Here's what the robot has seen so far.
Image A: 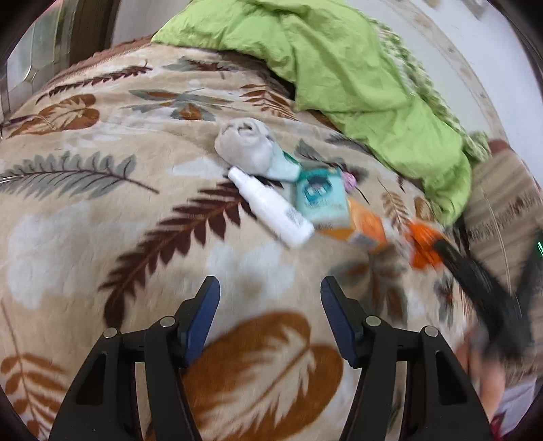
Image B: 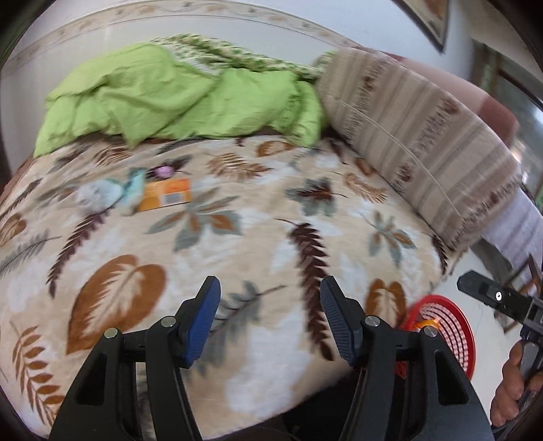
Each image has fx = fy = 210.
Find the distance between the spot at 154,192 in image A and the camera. 16.1 cm
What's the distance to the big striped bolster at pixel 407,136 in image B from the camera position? 46.1 cm
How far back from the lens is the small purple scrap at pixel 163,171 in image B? 38.7 cm
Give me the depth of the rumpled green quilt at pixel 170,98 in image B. 46.8 cm
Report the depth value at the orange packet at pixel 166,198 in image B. 33.0 cm
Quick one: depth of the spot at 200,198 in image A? 18.0 cm
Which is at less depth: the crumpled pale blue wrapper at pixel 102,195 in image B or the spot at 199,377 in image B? The spot at 199,377 in image B
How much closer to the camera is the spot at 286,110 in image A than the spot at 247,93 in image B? 23.4 cm
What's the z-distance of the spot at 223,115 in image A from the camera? 25.9 cm
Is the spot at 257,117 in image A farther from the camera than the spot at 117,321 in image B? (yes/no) Yes
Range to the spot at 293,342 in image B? 21.4 cm
